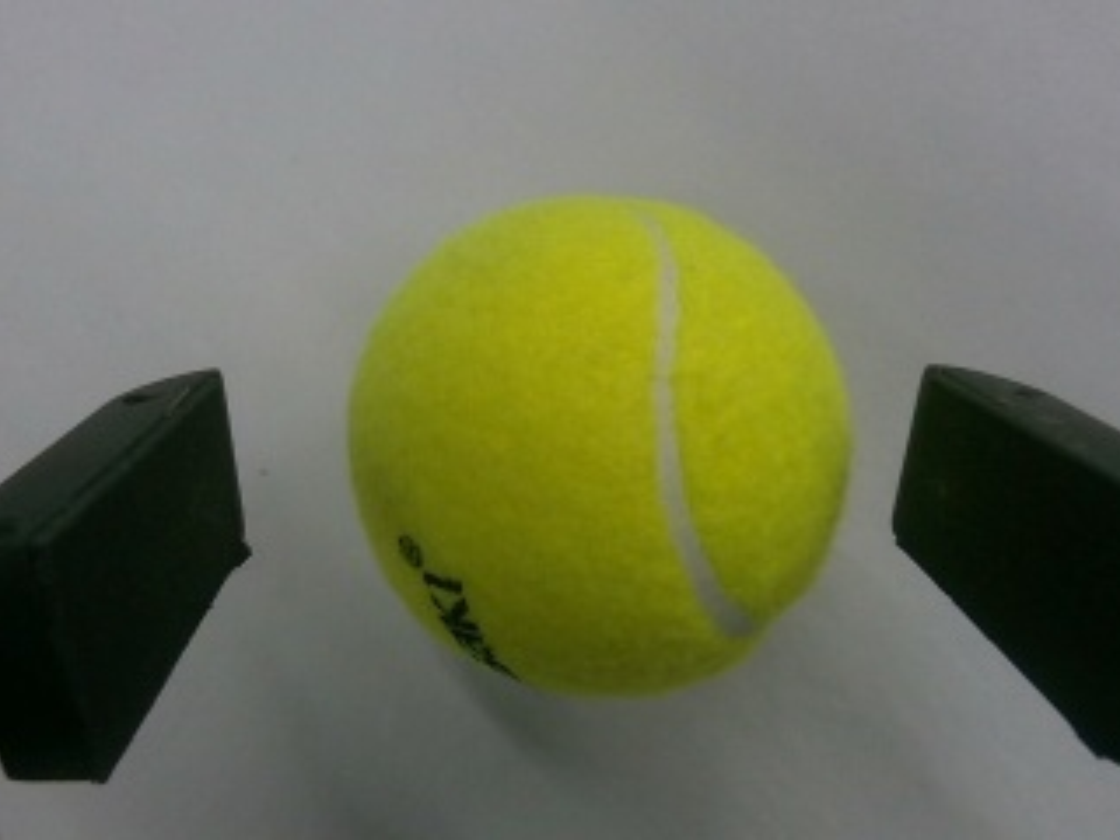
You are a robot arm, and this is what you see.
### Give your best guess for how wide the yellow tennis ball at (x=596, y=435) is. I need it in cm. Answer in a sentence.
The yellow tennis ball at (x=596, y=435) has a width of 5.9 cm.

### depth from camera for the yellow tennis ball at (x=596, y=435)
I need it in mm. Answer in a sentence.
The range from the camera to the yellow tennis ball at (x=596, y=435) is 77 mm.

